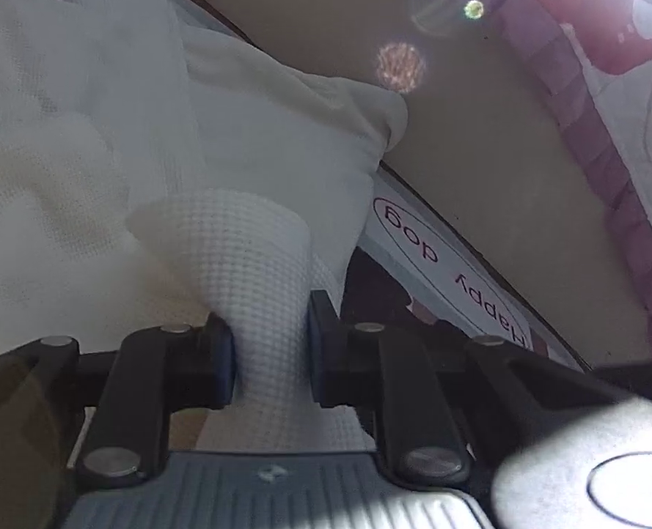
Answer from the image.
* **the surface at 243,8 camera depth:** 0.523m
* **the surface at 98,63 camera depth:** 0.307m
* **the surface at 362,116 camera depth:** 0.548m
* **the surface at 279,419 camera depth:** 0.126m
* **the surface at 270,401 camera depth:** 0.125m
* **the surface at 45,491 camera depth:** 0.057m
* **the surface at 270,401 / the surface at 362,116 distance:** 0.464m
